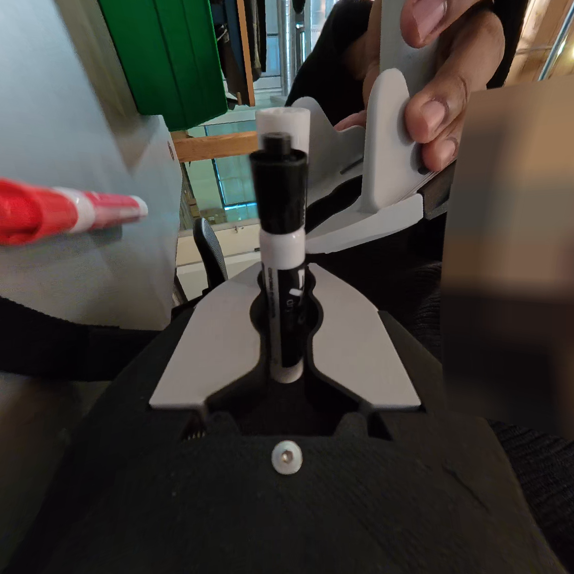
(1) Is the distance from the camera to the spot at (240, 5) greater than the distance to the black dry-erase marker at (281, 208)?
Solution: yes
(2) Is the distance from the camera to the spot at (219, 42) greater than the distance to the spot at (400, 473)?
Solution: yes
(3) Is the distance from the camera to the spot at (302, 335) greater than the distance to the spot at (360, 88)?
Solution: no
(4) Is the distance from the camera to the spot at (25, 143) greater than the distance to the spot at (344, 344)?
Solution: yes
